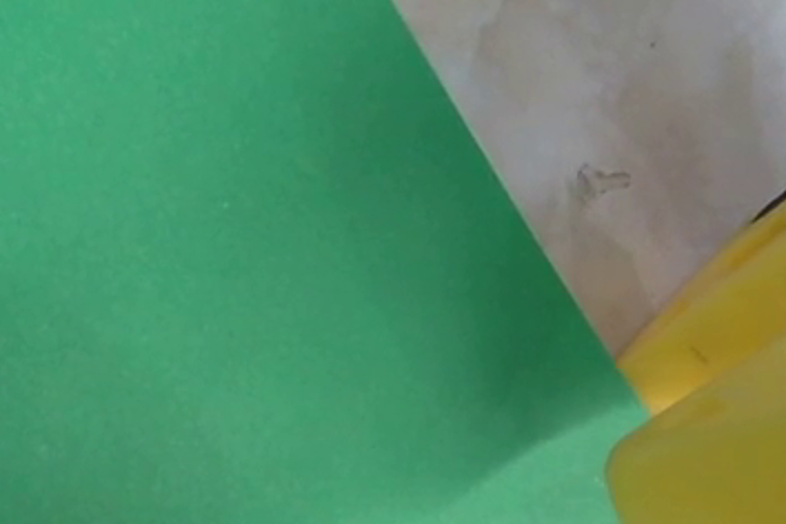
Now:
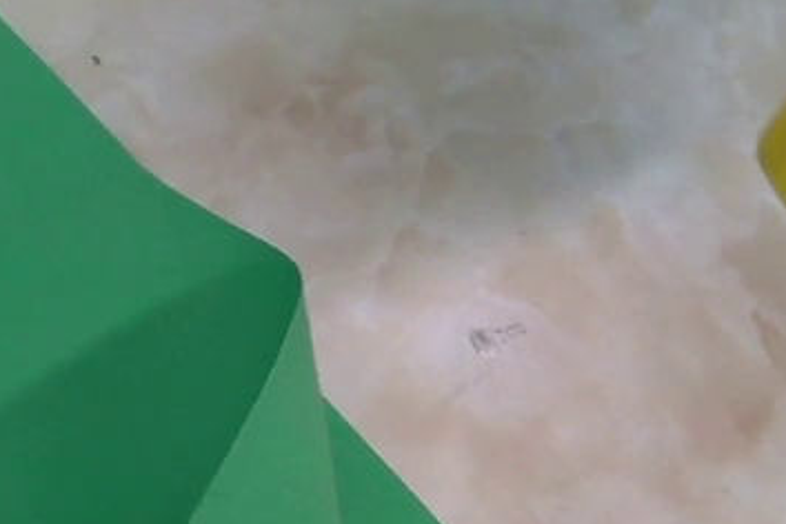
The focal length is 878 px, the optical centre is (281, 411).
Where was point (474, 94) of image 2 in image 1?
out of view
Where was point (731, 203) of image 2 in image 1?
out of view
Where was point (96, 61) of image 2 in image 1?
out of view
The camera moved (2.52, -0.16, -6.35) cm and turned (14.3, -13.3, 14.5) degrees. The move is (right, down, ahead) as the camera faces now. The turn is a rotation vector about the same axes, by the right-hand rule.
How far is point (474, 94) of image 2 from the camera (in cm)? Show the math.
Match in image 1: out of view, so can't triangulate
Depth by eye ≈ 21.6 cm
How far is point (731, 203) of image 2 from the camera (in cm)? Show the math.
Match in image 1: out of view, so can't triangulate
Depth by eye ≈ 22.4 cm
